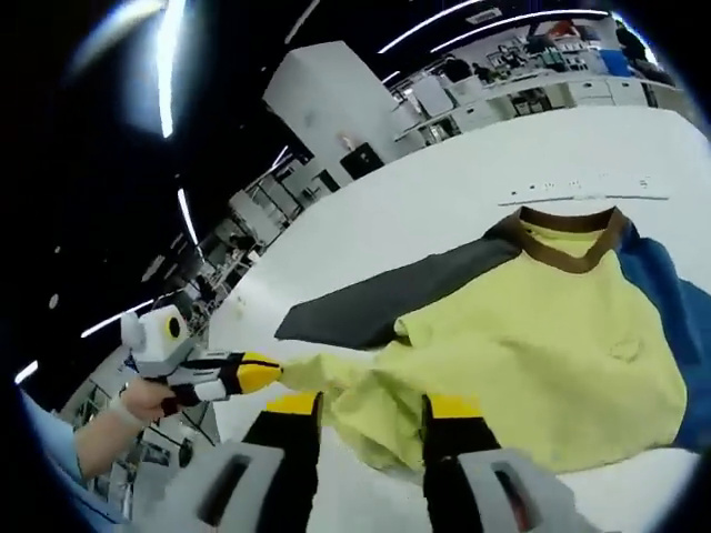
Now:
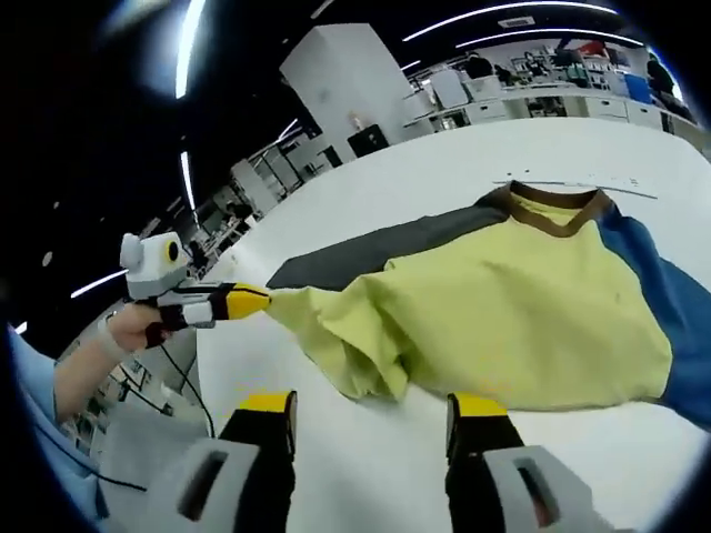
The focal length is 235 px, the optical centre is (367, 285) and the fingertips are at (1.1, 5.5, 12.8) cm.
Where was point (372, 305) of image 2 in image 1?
[386, 393]
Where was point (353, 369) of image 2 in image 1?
[372, 449]
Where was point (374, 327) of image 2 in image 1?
[390, 414]
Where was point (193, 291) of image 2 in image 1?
[203, 365]
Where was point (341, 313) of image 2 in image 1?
[356, 406]
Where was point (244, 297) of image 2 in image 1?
[255, 370]
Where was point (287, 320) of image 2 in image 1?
[301, 388]
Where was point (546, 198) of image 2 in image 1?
[558, 223]
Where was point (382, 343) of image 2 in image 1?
[398, 425]
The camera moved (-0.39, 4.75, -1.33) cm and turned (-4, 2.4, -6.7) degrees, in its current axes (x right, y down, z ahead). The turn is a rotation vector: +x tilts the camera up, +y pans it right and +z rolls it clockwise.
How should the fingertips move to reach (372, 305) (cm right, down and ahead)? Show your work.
Match in image 1: (386, 393)
Lens distortion: too large to triangulate
Estimated depth ≈ 16.0 cm
Right of the camera = (x − centre x) × depth / focal length = (372 − 367) × 16.0 / 235 = 0.3 cm
Down from the camera = (y − centre y) × depth / focal length = (305 − 285) × 16.0 / 235 = 1.4 cm
Offset = (right, down, depth) − fingertips = (0.3, 1.4, 16.0) − (1.1, 5.5, 12.8) = (-0.8, -4.1, 3.2) cm
Between the fingers? no
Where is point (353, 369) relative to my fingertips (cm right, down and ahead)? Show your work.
Match in image 1: (372, 449)
Lens distortion: too large to triangulate
Estimated depth ≈ 17.1 cm
Right of the camera ≈ -1.1 cm
Down from the camera ≈ 6.4 cm
Offset = (right, down, depth) − fingertips = (-1.1, 6.4, 17.1) − (1.1, 5.5, 12.8) = (-2.2, 0.9, 4.3) cm
Between the fingers? no
